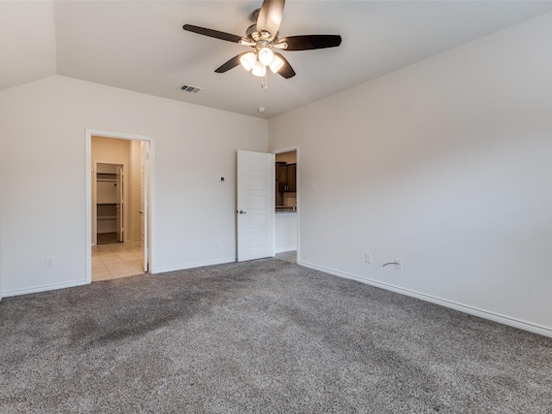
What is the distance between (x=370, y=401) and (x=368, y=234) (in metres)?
2.39

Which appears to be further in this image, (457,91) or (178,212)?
(178,212)

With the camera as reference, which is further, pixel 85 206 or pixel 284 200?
pixel 284 200

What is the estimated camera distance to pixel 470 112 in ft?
9.22

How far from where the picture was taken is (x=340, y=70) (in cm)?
336

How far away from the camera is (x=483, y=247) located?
9.05 feet

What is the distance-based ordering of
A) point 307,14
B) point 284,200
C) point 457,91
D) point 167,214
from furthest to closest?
1. point 284,200
2. point 167,214
3. point 457,91
4. point 307,14

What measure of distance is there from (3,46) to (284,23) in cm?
245

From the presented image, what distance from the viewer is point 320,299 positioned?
3.20 m

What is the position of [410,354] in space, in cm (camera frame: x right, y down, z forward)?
(98, 107, 208)

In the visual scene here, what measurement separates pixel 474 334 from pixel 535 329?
1.82ft

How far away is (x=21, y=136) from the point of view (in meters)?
3.25

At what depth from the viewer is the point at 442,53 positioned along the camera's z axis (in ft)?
9.76

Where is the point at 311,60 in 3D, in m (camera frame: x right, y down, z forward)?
(0.39, -1.61, 3.11)

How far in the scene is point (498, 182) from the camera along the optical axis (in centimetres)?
266

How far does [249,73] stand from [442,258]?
10.0 ft

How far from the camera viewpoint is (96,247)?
21.4 ft

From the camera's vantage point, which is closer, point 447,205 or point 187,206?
point 447,205

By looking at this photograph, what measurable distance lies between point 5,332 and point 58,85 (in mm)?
2843

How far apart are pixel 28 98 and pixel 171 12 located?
92.0 inches

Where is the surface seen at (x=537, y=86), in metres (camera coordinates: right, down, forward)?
(2.22, -1.02, 2.45)

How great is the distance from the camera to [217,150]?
4865 mm

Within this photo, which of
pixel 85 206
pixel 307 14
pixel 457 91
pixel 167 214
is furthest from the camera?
pixel 167 214
